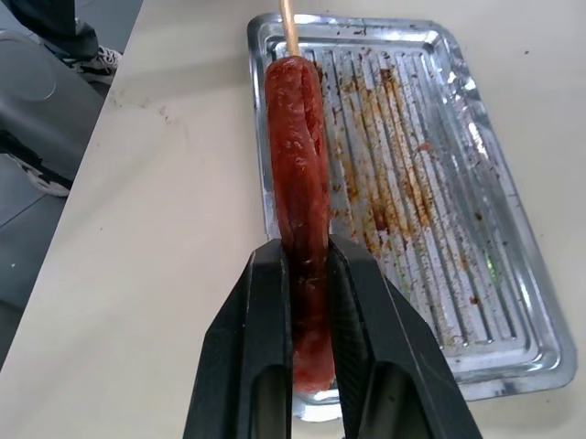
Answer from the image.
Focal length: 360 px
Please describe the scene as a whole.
Two dark gripper fingers hold a reddish sausage on a stick over a ridged, silver-coloured tray. The tray rests on a pale tabletop marked with small specks. At the left, beyond the edge of the table, a grey object and parts of a person's shoes and dark clothing are visible.
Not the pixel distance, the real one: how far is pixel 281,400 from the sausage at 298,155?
About 6 centimetres, straight-line.
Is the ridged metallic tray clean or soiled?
The tray is soiled with brownish residue.
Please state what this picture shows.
A dark gripper holds a reddish sausage on a stick above a stained metallic tray on a pale surface.
